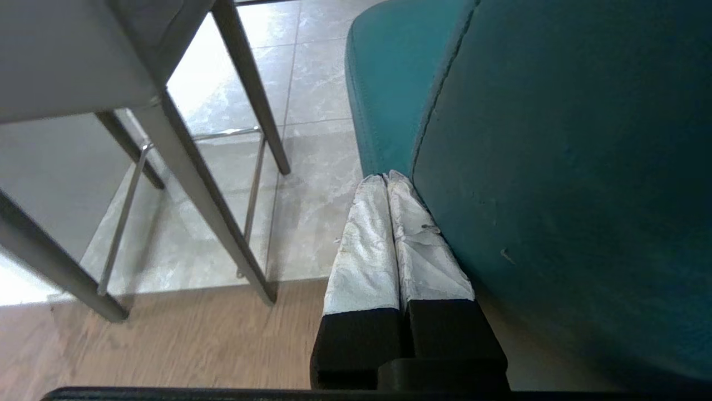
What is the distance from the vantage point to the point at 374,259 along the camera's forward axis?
95mm

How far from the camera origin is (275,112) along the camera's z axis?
4.479 feet

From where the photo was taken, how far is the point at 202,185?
552 millimetres

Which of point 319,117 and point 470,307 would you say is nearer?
point 470,307

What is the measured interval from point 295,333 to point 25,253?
20.48 inches

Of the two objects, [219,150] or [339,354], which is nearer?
[339,354]

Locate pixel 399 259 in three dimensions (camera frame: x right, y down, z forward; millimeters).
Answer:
(11, 14, 97)

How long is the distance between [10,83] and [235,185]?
73.4 centimetres

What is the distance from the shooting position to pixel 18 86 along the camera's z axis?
0.398 metres

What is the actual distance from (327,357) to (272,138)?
0.989 meters

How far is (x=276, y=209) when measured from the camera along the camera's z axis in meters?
1.048

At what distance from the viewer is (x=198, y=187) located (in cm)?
55.0

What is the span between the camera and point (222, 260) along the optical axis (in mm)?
945

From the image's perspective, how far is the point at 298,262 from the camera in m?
0.926

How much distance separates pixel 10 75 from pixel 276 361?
64.5 centimetres

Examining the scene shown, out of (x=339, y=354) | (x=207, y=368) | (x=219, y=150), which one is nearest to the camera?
(x=339, y=354)

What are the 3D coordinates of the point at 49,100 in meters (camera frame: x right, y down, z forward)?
(-0.362, -0.123, 0.415)

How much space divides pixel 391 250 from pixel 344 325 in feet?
0.090

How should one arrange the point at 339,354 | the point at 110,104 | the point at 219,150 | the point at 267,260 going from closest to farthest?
the point at 339,354 → the point at 110,104 → the point at 267,260 → the point at 219,150

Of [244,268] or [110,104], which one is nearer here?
[110,104]

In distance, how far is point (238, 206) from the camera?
1.066 m

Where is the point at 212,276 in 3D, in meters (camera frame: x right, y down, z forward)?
(-0.372, 0.179, 0.915)
